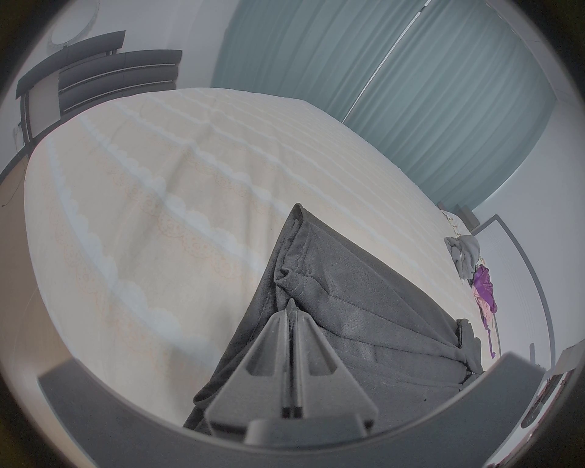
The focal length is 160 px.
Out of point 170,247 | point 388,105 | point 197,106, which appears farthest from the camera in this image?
point 388,105

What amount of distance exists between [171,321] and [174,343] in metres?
0.014

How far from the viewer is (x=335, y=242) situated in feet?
0.553

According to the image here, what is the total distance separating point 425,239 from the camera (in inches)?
14.57

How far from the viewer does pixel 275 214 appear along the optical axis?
6.56 inches

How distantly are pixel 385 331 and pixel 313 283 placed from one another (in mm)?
99

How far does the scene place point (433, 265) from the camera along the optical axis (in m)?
0.307

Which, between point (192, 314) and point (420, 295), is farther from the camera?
point (420, 295)

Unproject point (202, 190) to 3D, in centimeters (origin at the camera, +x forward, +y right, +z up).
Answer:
(14.2, -8.9, 4.4)

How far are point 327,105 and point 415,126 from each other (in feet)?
2.725

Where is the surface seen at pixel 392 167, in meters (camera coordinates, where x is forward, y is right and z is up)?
(0.792, 0.592, 0.391)

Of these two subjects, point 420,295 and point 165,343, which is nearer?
point 165,343

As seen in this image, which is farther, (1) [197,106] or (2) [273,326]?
(1) [197,106]

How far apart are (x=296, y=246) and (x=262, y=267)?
0.120ft

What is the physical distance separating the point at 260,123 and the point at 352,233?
0.302 meters

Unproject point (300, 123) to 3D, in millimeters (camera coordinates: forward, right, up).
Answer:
(434, 26, 346)

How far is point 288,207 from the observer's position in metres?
0.184

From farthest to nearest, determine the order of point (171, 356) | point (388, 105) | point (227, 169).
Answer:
point (388, 105) → point (227, 169) → point (171, 356)

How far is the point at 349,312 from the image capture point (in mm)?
128

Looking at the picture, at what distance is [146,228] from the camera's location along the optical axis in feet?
0.318

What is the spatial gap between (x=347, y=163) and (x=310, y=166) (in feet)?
0.560

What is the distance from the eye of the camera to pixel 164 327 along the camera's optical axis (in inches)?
2.86

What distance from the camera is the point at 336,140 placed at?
1.608ft
